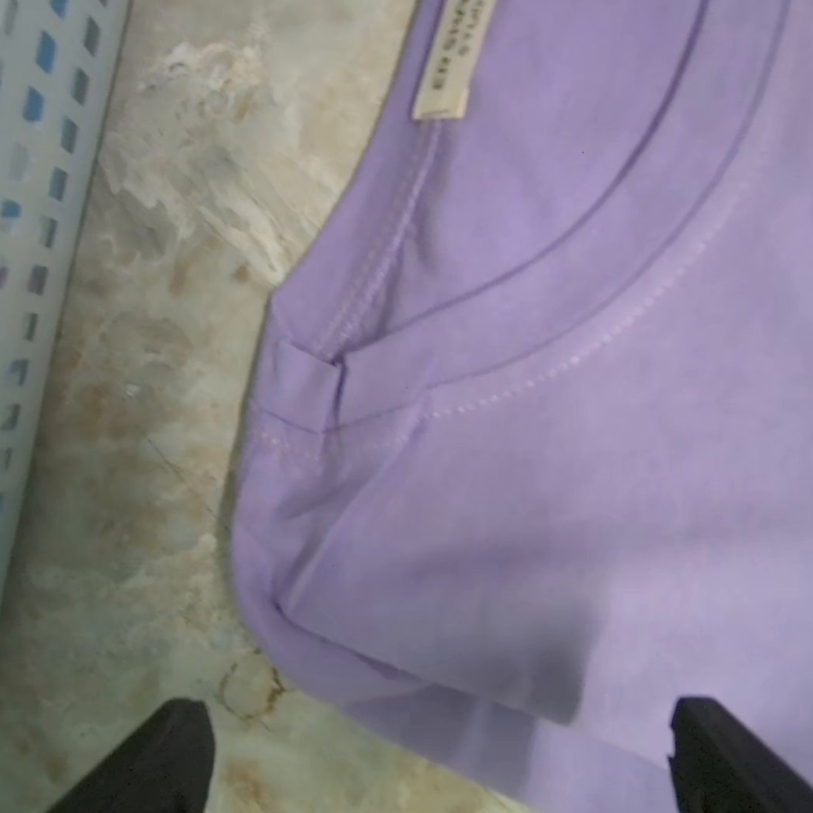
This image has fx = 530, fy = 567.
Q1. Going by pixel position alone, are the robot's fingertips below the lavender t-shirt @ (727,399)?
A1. Yes.

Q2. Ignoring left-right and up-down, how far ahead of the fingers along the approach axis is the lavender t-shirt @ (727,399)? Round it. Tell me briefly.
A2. I'd say 2 inches.

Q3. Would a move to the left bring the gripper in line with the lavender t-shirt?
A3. No.

